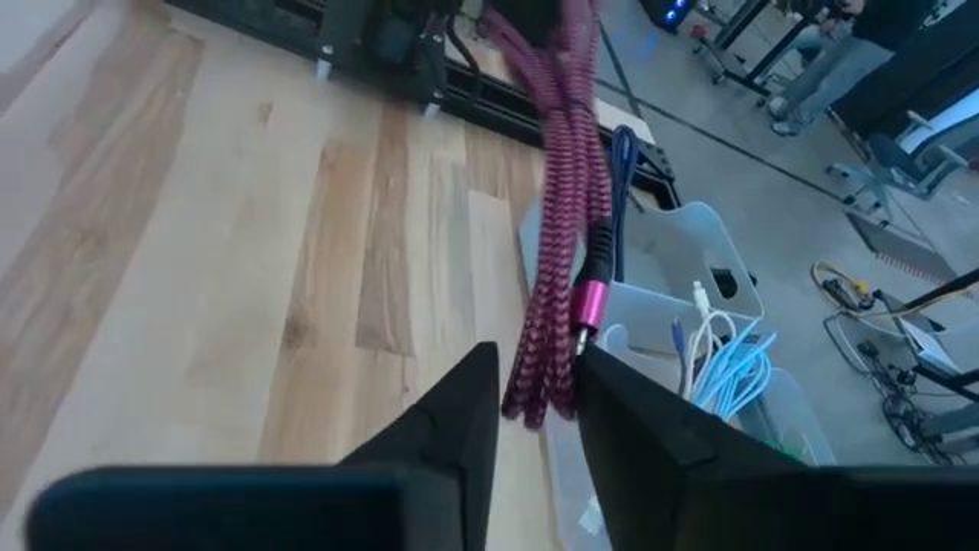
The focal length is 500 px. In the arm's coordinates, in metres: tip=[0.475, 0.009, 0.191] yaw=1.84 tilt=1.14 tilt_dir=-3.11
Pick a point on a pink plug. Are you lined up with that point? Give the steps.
Pink plug: pixel (589, 312)
Going straight down, the gripper lands at: (538, 360)
Offset right in the image ~ 0.004 m
Offset up in the image ~ 0.005 m
Image right, in the arm's axes = (cos(yaw), sin(yaw)) = (cos(1.84), sin(1.84)) = (-0.266, 0.964)
Image up, in the arm's axes = (-sin(yaw), cos(yaw)) = (-0.964, -0.266)
Move = offset right * image right + offset up * image up = 0.004 * (-0.266, 0.964) + 0.005 * (-0.964, -0.266) = (-0.006, 0.003) m
Target = tip + move = (0.475, 0.009) + (-0.006, 0.003) = (0.469, 0.012) m
Distance to move = sqrt((-0.006)**2 + 0.003**2) = 0.007 m
Lined up (within 0.02 m)? 0.007 < 0.02, so yes
